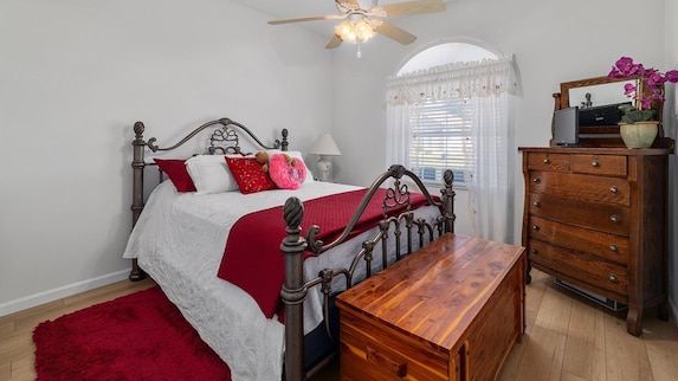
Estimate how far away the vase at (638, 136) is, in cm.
203.5
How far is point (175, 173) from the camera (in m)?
2.611
